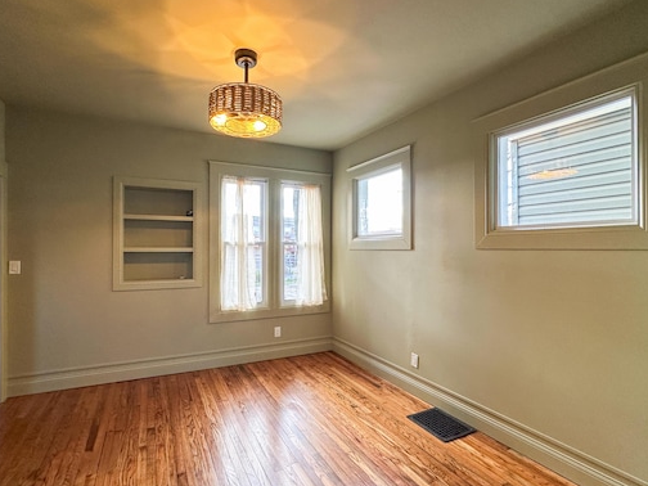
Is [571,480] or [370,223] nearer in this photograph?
[571,480]

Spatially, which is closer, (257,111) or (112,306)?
(257,111)

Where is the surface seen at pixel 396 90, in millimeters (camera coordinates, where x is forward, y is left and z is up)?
(2941, -601, 1263)

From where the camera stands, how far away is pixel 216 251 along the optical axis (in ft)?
13.0

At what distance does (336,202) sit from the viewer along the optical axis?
180 inches

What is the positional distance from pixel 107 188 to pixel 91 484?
264 centimetres

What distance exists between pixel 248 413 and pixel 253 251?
74.1 inches

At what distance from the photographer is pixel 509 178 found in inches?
103

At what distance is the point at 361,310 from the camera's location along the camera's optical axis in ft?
13.4

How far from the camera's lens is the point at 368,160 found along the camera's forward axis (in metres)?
3.99

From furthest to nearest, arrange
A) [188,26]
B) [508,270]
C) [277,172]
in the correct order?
1. [277,172]
2. [508,270]
3. [188,26]

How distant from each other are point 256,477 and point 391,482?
0.81 m

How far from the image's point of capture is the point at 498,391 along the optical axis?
255cm

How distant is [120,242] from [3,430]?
5.80 ft

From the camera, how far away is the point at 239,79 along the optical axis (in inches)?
108

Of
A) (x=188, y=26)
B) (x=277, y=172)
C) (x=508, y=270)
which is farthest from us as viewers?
(x=277, y=172)

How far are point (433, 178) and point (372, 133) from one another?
1110mm

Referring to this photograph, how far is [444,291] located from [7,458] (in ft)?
11.0

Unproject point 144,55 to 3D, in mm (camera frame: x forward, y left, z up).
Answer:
(2356, 1214, 1264)

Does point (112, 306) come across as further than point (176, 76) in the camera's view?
Yes

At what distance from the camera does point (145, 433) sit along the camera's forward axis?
253 cm

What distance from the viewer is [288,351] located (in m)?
4.36

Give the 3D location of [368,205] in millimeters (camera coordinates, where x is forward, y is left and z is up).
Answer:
(4163, -524, 447)
